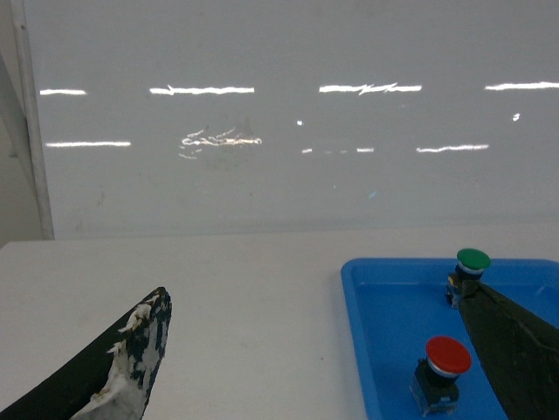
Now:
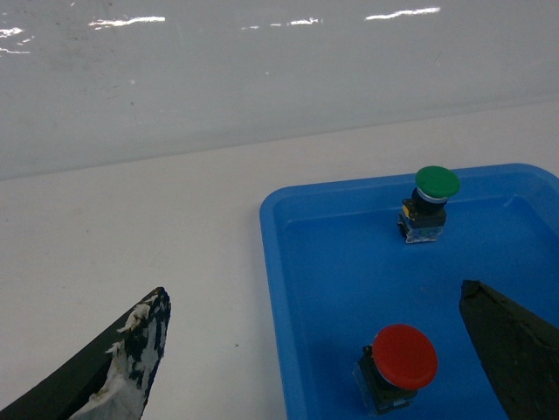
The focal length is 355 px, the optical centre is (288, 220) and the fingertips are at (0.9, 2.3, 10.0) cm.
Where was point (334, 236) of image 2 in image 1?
[396, 297]
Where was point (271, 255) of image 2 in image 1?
[351, 298]
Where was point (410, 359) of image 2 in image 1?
[452, 357]
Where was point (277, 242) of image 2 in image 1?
[355, 291]
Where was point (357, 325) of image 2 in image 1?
[413, 358]
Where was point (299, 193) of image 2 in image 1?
[370, 262]
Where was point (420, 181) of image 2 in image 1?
[460, 257]
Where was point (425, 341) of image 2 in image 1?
[463, 349]
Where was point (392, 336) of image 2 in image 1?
[439, 343]
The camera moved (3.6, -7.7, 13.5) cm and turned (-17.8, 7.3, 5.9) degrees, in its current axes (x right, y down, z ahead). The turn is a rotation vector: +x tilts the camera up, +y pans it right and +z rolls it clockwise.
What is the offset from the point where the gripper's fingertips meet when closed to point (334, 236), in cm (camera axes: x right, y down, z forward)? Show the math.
Match in image 1: (396, 297)
Lens distortion: small
Without the rotation = (396, 297) rotated by (17.8, -7.3, -5.9) degrees = (348, 176)
Disparity in y = 176 - 236 = -60 px
Pixels from centre = 176 - 220 = -44 px
Depth = (focal length * move down - pixels from centre * move ahead) / disparity = (355 * (-7.7) - (-44) * 13.5) / (-60) = (-2733.5 - (-594)) / (-60) = -2139.5 / (-60) = 35.7 cm
Right of the camera = (x - centre x) * depth / focal length = (334 - 288) * 35.7 / 355 = 4.6 cm
Down from the camera = (y - centre y) * depth / focal length = (236 - 220) * 35.7 / 355 = 1.6 cm
From the fingertips = (right, down, depth) - fingertips = (4.6, 1.6, 35.7) - (0.9, 2.3, 10.0) = (3.7, -0.7, 25.7) cm
Would closing now pinch that exact spot? no
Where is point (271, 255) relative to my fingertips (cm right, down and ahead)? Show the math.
Match in image 1: (351, 298)
Lens distortion: small
Without the rotation = (351, 298) rotated by (17.8, -7.3, -5.9) degrees = (306, 182)
Disparity in y = 182 - 255 = -73 px
Pixels from centre = 182 - 220 = -38 px
Depth = (focal length * move down - pixels from centre * move ahead) / disparity = (355 * (-7.7) - (-38) * 13.5) / (-73) = (-2733.5 - (-513)) / (-73) = -2220.5 / (-73) = 30.4 cm
Right of the camera = (x - centre x) * depth / focal length = (271 - 288) * 30.4 / 355 = -1.5 cm
Down from the camera = (y - centre y) * depth / focal length = (255 - 220) * 30.4 / 355 = 3.0 cm
From the fingertips = (right, down, depth) - fingertips = (-1.5, 3.0, 30.4) - (0.9, 2.3, 10.0) = (-2.4, 0.7, 20.4) cm
Would closing now pinch that exact spot? no
